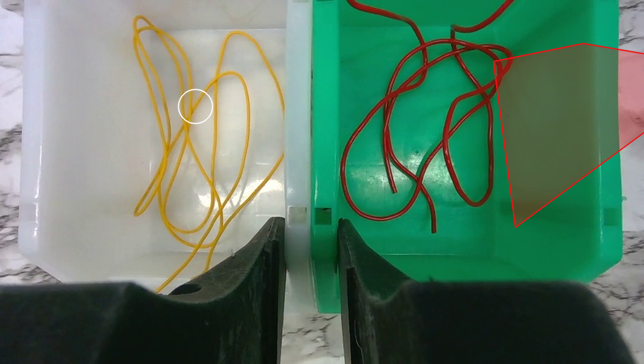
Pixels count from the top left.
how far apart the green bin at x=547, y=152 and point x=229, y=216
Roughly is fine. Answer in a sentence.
The distance of the green bin at x=547, y=152 from point x=229, y=216 is about 18 cm.

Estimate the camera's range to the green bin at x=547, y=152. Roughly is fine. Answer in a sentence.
The green bin at x=547, y=152 sits 16 cm from the camera.

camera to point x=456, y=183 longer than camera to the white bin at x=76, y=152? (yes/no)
yes

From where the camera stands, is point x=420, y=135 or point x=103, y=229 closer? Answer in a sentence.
Between point x=420, y=135 and point x=103, y=229, the one closer to the camera is point x=103, y=229.

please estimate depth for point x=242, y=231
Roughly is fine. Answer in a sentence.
Measured from the camera, point x=242, y=231 is 21 cm away.

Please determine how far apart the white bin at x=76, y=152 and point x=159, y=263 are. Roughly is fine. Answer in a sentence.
The white bin at x=76, y=152 and point x=159, y=263 sit about 8 cm from each other.

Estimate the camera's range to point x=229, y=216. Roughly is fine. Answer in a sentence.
The distance from the camera to point x=229, y=216 is 21 cm.

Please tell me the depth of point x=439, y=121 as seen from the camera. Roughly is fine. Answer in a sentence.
The camera's distance to point x=439, y=121 comes out to 21 cm.

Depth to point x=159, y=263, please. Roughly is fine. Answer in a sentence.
The picture puts point x=159, y=263 at a depth of 19 cm.

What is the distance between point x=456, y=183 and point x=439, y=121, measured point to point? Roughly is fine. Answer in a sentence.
The distance of point x=456, y=183 from point x=439, y=121 is about 4 cm.

